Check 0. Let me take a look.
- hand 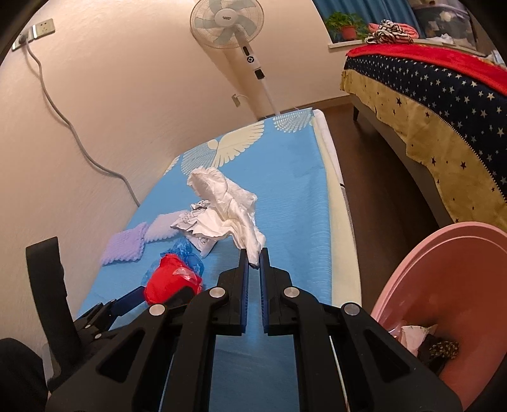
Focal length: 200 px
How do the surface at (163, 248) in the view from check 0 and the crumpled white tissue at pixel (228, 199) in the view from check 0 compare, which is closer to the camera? the crumpled white tissue at pixel (228, 199) in the view from check 0
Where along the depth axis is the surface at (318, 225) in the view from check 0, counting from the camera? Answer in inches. around 7.0 inches
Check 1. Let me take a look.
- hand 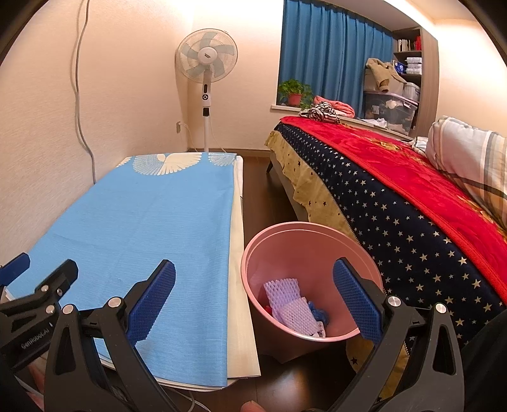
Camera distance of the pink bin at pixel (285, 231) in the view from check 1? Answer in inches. around 15.0 inches
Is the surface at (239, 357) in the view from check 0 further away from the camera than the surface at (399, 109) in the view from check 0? no
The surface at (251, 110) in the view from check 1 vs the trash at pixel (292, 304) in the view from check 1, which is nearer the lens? the trash at pixel (292, 304) in the view from check 1
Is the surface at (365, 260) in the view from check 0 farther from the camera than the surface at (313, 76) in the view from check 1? no
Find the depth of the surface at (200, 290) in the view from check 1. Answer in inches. around 8.9 inches
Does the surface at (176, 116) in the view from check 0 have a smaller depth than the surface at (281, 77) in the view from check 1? yes
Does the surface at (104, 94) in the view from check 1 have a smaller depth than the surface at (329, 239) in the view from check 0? no
